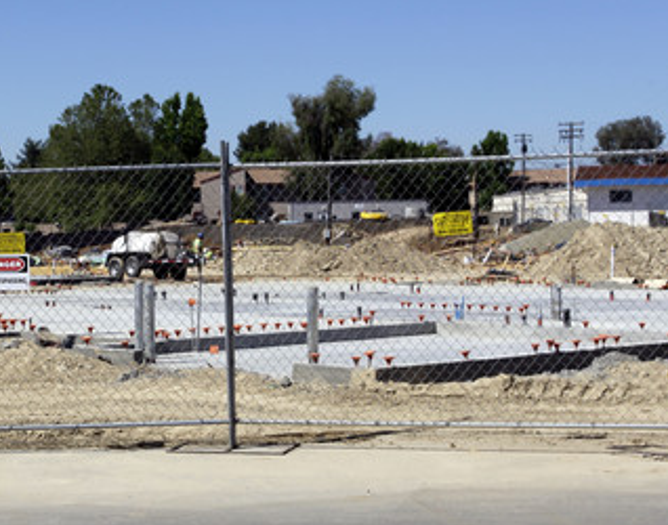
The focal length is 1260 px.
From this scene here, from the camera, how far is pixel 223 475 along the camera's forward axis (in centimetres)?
932

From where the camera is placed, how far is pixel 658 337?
2328 cm

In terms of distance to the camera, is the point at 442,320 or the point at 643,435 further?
the point at 442,320

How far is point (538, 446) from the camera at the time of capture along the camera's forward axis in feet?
34.4

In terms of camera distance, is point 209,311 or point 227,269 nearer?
point 227,269

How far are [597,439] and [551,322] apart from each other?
15985 mm

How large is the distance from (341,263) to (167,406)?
3843cm

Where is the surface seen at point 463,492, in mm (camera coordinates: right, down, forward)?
(879, 1574, 8678)

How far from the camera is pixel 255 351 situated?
2056 cm

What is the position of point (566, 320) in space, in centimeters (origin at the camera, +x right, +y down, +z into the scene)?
(446, 112, 2468)

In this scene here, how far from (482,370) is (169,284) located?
2732 centimetres

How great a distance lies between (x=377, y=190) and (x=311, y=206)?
5078 mm

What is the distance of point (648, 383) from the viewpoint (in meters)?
15.8

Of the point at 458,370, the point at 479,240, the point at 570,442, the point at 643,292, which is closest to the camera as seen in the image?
the point at 570,442

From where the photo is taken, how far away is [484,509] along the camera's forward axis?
26.8 feet

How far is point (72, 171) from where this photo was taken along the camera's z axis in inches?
396

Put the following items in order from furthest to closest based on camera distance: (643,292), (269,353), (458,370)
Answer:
1. (643,292)
2. (269,353)
3. (458,370)

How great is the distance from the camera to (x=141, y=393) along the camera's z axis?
14312 mm

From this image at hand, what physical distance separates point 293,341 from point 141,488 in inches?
496

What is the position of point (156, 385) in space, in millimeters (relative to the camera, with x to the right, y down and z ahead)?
(-2098, 1454, 14752)

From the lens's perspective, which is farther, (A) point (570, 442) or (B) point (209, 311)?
(B) point (209, 311)

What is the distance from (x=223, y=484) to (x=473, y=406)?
487 cm

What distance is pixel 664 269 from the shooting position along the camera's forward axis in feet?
160
